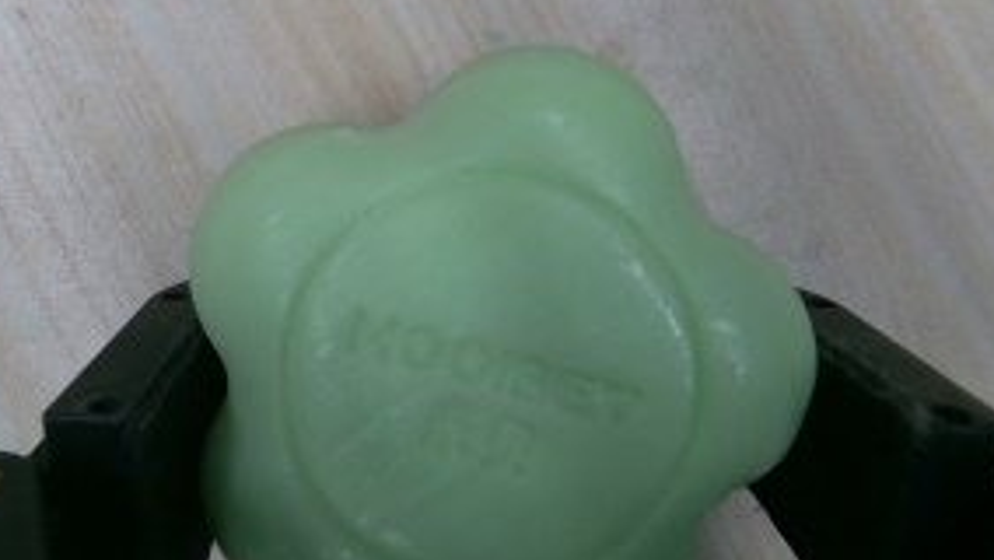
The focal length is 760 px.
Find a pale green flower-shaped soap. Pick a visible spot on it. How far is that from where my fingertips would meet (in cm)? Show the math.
Where the fingertips would meet: pixel (467, 324), depth: about 11.2 cm
Pale green flower-shaped soap: pixel (519, 355), depth: about 6.8 cm
Forward = object depth - fingertip depth = 6.8 - 11.2 = -4.4 cm
Right of the fingertips: about 0.1 cm
Down from the fingertips: about 0.0 cm
Distance = sqrt(forward^2 + right^2 + down^2) = sqrt((-4.4)^2 + 0.1^2 + 0.0^2) = 4.4 cm
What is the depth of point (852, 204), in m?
0.11
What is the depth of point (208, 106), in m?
0.10
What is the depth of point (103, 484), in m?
0.07
